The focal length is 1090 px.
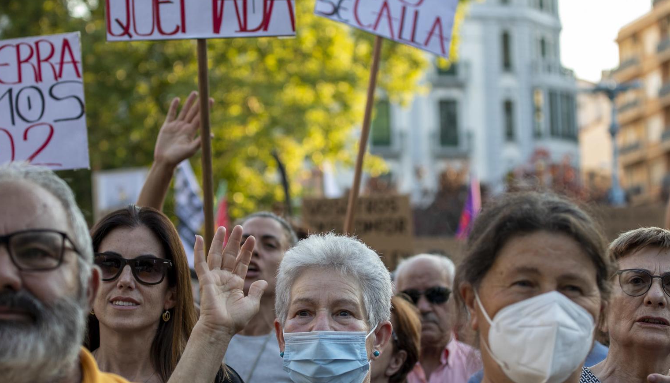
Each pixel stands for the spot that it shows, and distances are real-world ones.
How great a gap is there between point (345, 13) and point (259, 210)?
16.2m

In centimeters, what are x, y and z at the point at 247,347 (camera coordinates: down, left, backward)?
(73, 41, -513)

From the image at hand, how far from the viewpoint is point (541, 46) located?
54.0 m

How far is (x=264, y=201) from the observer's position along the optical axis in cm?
2213

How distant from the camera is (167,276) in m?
4.16

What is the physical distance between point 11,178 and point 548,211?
141 centimetres

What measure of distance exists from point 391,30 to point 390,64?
1709 centimetres

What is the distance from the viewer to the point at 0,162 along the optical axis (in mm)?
5972

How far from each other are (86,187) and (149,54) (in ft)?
9.78

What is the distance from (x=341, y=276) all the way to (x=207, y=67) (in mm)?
1756

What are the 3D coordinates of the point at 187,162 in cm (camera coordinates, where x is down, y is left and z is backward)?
(-35, 178, -1329)

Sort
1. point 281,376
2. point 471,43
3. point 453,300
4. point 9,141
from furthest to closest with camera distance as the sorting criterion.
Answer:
1. point 471,43
2. point 9,141
3. point 281,376
4. point 453,300

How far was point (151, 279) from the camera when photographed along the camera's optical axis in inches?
162

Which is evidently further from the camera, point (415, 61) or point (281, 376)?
point (415, 61)

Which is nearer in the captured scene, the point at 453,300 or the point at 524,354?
the point at 524,354

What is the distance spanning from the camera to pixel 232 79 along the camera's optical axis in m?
20.6

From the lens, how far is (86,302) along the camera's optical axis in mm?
2756

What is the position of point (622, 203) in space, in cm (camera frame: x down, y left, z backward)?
(38, -928, -3515)

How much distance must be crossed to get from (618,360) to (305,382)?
3.99 feet

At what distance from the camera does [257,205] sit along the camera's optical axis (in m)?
22.3

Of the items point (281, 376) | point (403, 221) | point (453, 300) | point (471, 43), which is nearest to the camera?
point (453, 300)

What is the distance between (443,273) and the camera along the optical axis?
243 inches

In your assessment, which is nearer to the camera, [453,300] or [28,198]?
[28,198]
